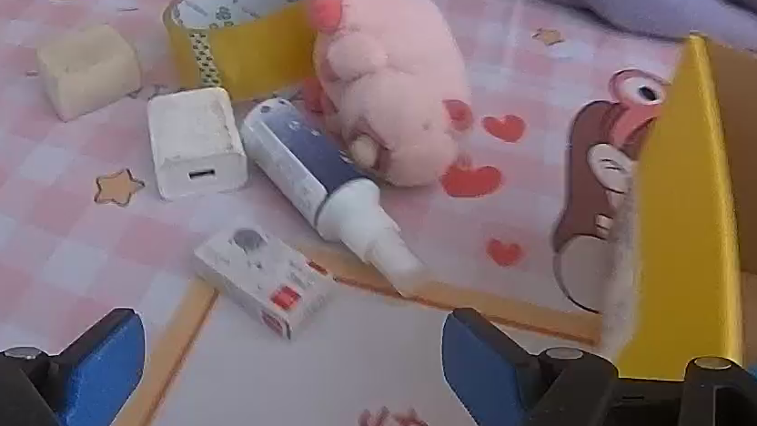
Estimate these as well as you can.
Is the charger narrow enough for the robot's fingers, which open to 0.1 metres?
A. Yes
B. No
A.
To bring the spray bottle to the charger, is the motion to the right or to the left in the image?
A. right
B. left
B.
